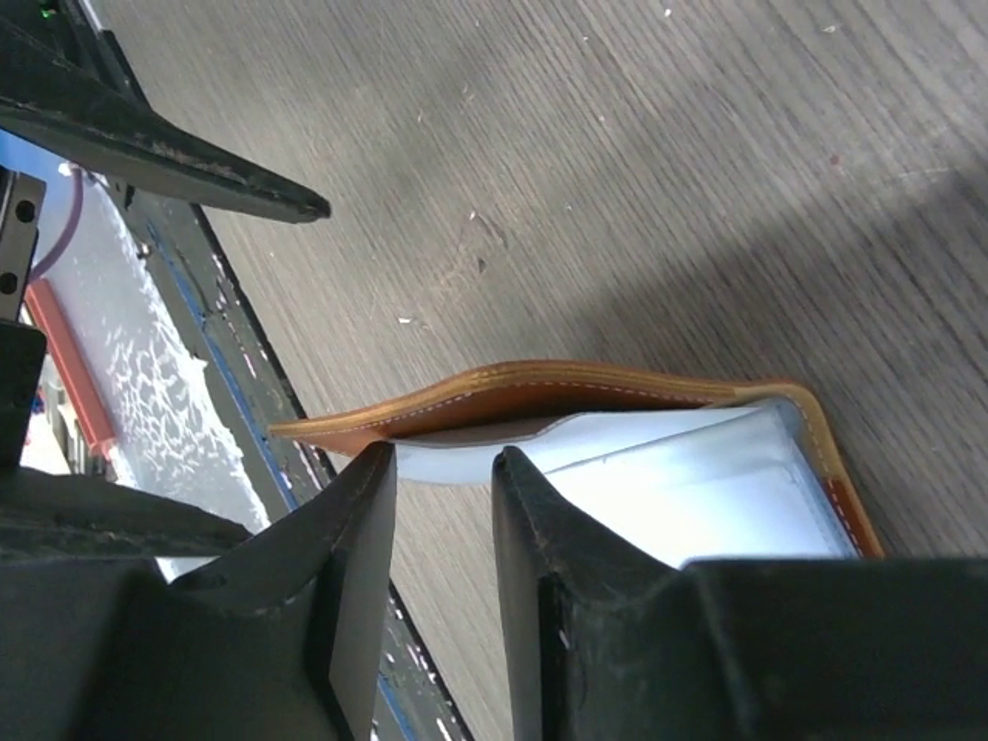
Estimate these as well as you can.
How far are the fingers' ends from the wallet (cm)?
about 5.9 cm
